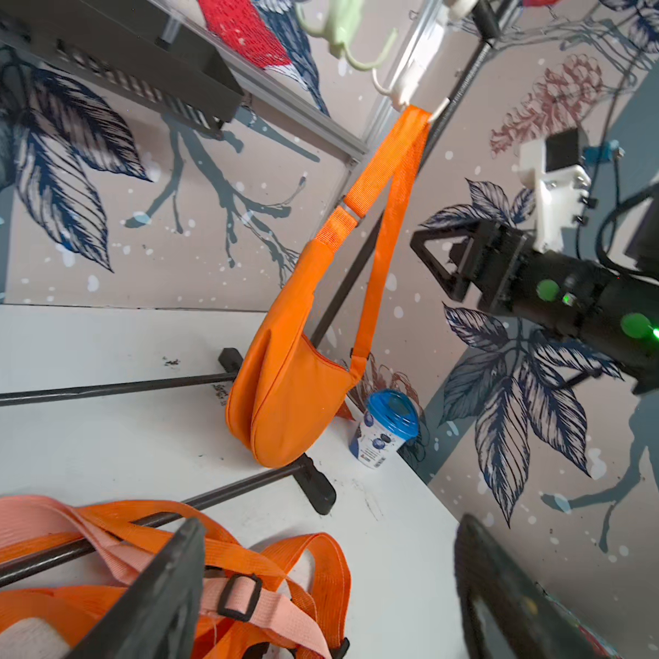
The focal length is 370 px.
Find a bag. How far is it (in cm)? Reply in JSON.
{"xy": [286, 389], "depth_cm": 41.1}
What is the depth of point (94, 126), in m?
0.517
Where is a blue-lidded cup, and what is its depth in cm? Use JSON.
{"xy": [385, 429], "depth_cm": 60.2}
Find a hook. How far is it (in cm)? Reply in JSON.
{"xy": [411, 86], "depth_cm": 38.3}
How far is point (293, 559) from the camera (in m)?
0.378
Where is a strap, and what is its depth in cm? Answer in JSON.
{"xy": [403, 172], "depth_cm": 42.0}
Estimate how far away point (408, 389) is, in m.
0.764
